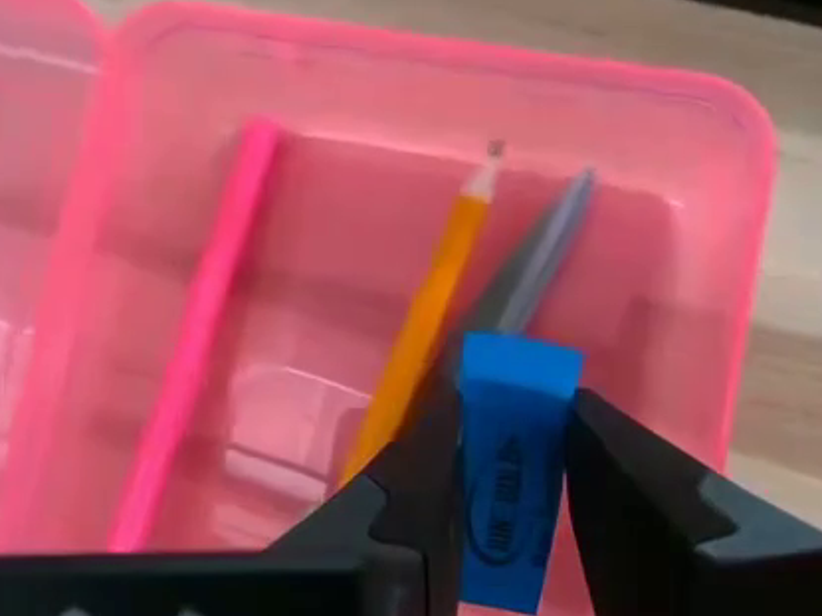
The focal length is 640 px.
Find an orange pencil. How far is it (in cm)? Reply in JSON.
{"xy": [422, 323], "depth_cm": 13.9}
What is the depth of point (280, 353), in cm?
14.8
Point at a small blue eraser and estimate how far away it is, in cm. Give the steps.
Position in the image: (519, 373)
Opposite edges: (482, 604), (525, 340)
Size in the image = sqrt((525 - 482)^2 + (604 - 340)^2) = 267 px
Real size: about 4.2 cm
Depth = focal length * real size / size in the image = 640 * 4.2 / 267 = 10.1 cm
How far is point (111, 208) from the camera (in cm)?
15.7
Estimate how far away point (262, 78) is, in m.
0.155
